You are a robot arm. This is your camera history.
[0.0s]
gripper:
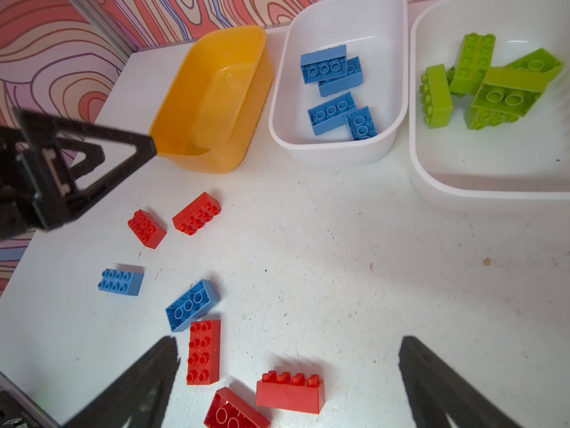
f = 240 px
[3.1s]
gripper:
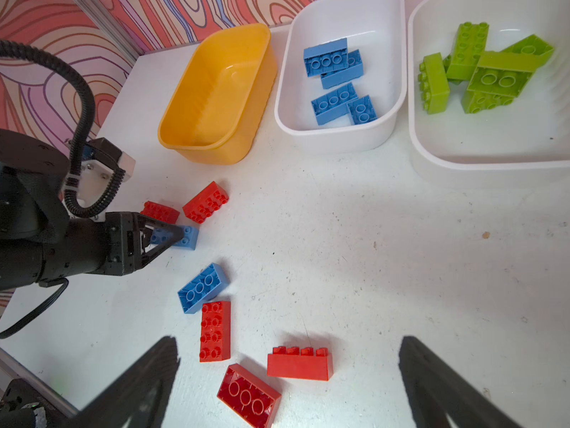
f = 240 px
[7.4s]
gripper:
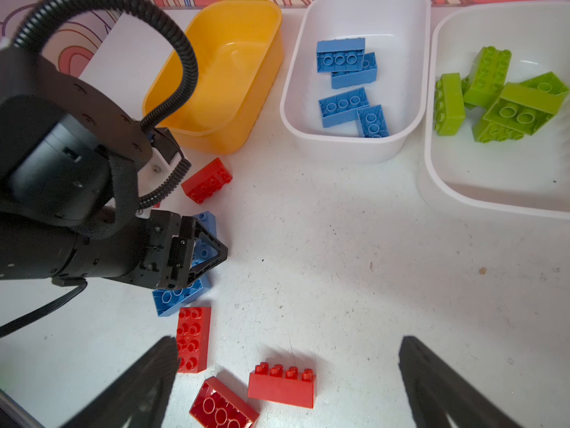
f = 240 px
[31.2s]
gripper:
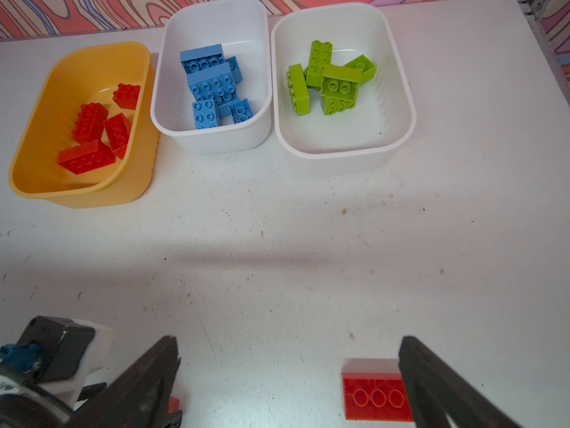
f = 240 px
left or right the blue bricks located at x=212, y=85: left
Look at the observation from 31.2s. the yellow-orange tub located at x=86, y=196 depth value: 297 millimetres
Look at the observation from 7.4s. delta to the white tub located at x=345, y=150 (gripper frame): right by 74 millimetres, up by 22 millimetres and forward by 220 millimetres
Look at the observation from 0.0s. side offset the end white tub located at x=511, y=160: right by 249 millimetres
